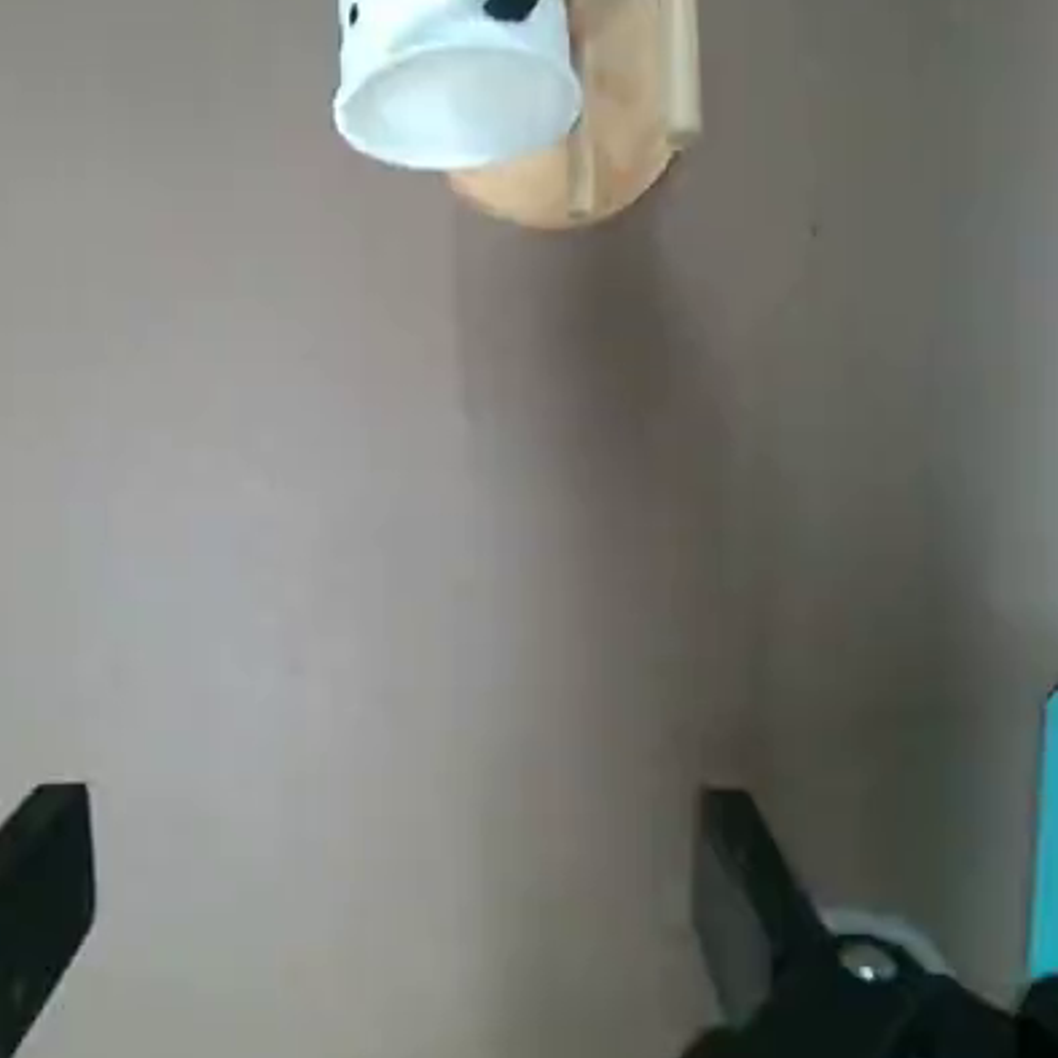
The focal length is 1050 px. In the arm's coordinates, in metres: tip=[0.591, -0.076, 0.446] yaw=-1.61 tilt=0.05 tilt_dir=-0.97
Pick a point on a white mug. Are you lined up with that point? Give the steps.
White mug: pixel (455, 55)
Going straight down, the gripper lands at: (423, 479)
Offset right in the picture ≈ 0.015 m
Offset up in the picture ≈ 0.175 m
Picture right, in the arm's axes = (cos(yaw), sin(yaw)) = (cos(-1.61), sin(-1.61)) = (-0.039, -0.999)
Picture up, in the arm's axes = (-sin(yaw), cos(yaw)) = (0.999, -0.039)
Move = offset right * picture right + offset up * picture up = 0.015 * (-0.039, -0.999) + 0.175 * (0.999, -0.039) = (0.174, -0.022) m
New position = tip + move = (0.591, -0.076) + (0.174, -0.022) = (0.765, -0.098) m
Distance to move = sqrt(0.174^2 + (-0.022)^2) = 0.175 m
Lined up (within 0.02 m)? 0.175 >= 0.02, so no
